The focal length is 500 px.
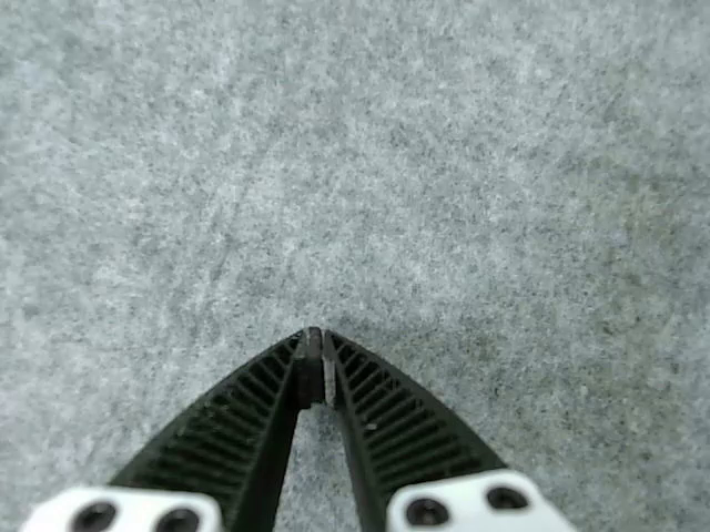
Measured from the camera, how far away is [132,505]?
0.070 m

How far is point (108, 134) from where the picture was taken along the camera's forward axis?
134 mm

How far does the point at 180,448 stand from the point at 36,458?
7.4 cm

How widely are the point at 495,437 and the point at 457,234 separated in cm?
5.1

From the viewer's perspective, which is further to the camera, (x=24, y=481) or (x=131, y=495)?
(x=24, y=481)

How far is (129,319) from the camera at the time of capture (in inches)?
5.18

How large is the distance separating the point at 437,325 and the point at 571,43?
79mm

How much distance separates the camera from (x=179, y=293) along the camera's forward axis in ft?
0.430

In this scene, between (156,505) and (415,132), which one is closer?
(156,505)

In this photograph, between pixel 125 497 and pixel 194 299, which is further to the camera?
pixel 194 299

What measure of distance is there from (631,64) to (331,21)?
0.251ft

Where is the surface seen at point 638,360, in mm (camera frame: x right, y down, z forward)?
(72, 25, 123)

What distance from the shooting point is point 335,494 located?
0.415 feet

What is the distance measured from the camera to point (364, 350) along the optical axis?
0.368 feet

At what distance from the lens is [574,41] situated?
0.128 m

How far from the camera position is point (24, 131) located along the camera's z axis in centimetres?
13.5

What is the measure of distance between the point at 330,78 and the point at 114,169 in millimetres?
61

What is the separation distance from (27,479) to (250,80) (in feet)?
0.393

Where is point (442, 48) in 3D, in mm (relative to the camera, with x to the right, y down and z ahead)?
(26, -54, 129)

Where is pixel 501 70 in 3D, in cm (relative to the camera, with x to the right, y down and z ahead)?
(4.1, -4.8, 12.8)

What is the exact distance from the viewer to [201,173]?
0.132m
